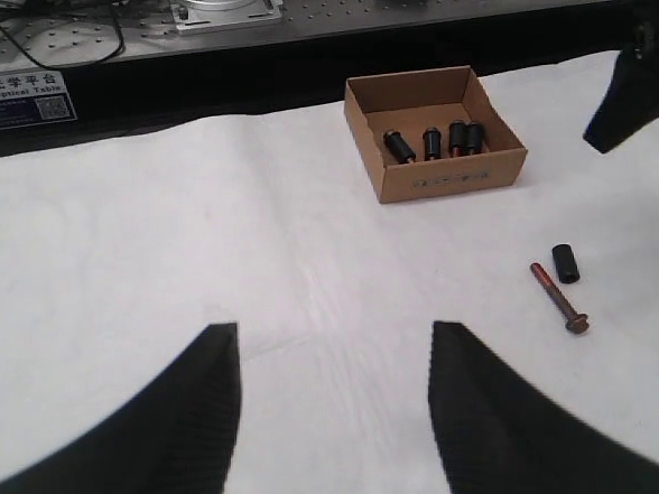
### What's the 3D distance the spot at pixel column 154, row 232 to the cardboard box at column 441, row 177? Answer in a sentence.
The segment joining the spot at pixel column 154, row 232 and the cardboard box at column 441, row 177 has a length of 291 mm.

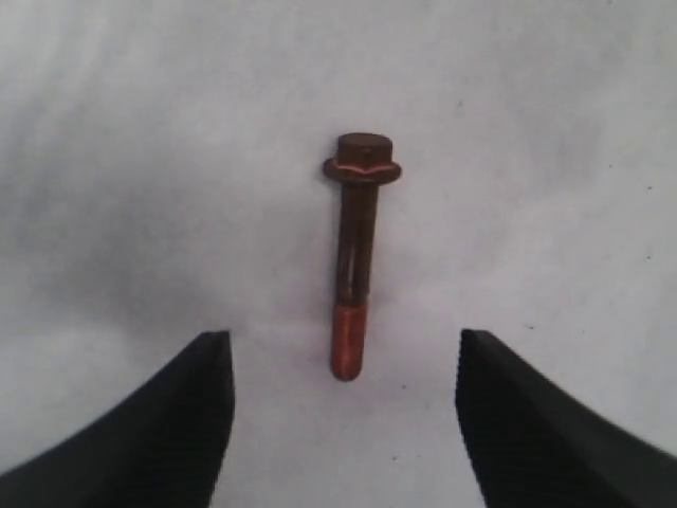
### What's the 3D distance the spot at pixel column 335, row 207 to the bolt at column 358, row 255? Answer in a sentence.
The segment joining the spot at pixel column 335, row 207 and the bolt at column 358, row 255 has a length of 15 mm.

